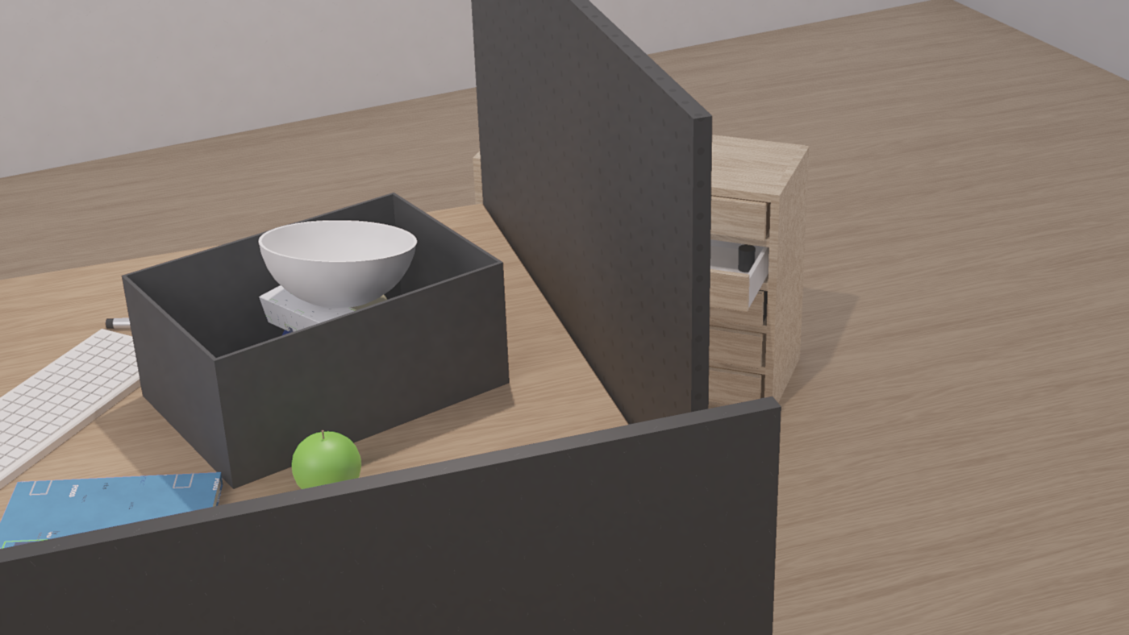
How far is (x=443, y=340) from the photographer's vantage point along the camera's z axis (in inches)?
79.96

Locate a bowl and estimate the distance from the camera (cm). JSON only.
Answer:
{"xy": [337, 246], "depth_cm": 213.2}

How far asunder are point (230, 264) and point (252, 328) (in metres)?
0.099

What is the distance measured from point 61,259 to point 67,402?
94.92 inches

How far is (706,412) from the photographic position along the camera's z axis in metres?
1.565

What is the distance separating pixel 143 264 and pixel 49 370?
329mm

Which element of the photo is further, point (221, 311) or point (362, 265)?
point (221, 311)

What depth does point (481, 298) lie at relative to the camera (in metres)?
2.041

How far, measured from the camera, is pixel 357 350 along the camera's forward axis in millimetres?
1961

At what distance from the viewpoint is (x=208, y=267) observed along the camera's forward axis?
210.0cm

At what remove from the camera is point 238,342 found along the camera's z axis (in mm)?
2169

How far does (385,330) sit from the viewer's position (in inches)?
77.72

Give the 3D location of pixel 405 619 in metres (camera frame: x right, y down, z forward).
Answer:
(-0.146, 0.276, 1.550)

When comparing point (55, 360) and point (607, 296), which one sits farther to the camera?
point (55, 360)

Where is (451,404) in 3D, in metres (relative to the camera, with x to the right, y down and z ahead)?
(-0.139, 0.106, 2.077)

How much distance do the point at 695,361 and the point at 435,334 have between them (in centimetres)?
38.1

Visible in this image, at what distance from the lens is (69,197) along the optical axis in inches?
185.63

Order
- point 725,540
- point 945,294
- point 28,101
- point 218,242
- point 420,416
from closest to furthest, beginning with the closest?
point 725,540, point 420,416, point 945,294, point 218,242, point 28,101
